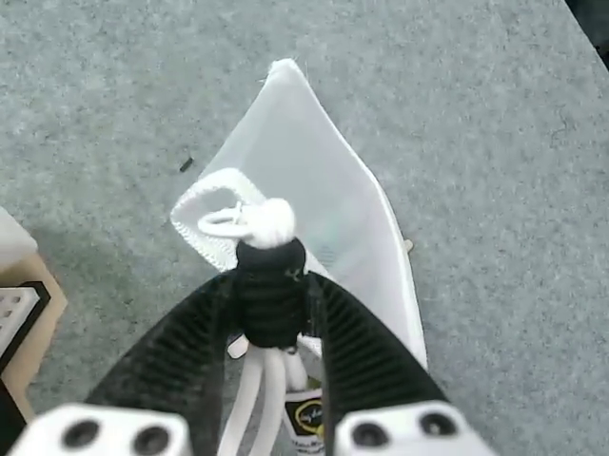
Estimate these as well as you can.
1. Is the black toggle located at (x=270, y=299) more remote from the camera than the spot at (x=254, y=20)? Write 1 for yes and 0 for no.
0
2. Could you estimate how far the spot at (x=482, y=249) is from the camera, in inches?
approximately 14.1 in
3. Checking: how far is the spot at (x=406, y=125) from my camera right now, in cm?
approximately 35.9 cm
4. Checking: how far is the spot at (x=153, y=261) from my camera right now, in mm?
approximately 308 mm
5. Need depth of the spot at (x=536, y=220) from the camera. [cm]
approximately 37.0 cm
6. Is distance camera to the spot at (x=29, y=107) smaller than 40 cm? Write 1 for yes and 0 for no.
1
